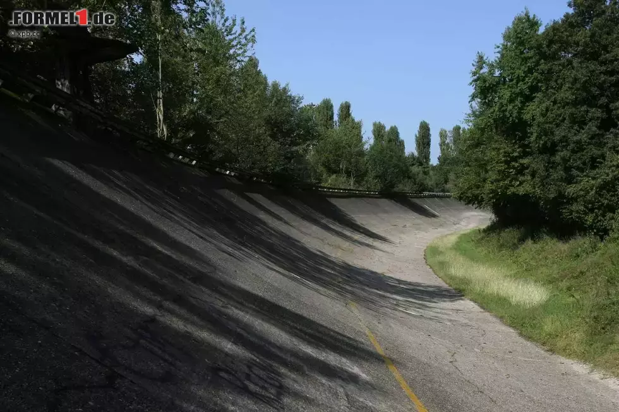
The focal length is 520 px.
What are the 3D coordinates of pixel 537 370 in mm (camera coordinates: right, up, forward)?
(3909, -2825, 8914)

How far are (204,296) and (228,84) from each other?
31.7 metres

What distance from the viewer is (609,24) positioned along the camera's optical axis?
22641mm

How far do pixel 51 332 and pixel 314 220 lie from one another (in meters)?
30.0

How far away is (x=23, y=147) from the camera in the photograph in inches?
487

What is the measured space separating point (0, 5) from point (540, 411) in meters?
19.2

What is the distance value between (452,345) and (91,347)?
714 cm

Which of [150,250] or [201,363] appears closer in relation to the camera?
[201,363]

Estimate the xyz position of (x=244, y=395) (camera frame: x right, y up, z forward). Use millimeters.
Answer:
(-727, -2104, 5773)

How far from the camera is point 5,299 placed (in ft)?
19.6

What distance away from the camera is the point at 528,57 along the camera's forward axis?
31688 mm

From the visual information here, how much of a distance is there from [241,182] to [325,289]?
17.9 meters

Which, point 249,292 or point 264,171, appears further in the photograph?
point 264,171

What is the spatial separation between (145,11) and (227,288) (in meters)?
14.6

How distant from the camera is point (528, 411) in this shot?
22.5ft

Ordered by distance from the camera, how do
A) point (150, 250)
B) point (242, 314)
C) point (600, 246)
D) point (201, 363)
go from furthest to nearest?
point (600, 246) → point (150, 250) → point (242, 314) → point (201, 363)

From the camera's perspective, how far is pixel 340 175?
73.8 meters

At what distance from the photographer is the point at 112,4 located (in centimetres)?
1898

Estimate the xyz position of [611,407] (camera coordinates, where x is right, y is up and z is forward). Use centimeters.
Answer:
(410, -273, 705)

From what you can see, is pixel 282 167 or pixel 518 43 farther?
pixel 282 167

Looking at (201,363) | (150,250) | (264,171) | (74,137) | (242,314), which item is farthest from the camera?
(264,171)

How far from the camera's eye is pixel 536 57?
3006 cm

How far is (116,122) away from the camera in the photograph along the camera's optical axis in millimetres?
18703
